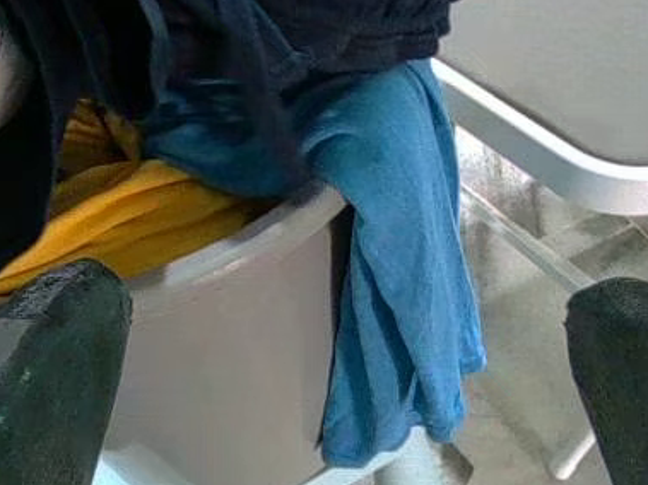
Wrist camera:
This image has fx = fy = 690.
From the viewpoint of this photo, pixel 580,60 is 23.9 in away.
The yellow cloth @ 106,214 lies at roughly 10.8 in from the camera.
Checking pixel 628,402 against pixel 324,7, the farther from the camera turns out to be pixel 324,7.
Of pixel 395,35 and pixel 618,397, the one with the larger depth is pixel 395,35.
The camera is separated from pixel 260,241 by 11.5 in.
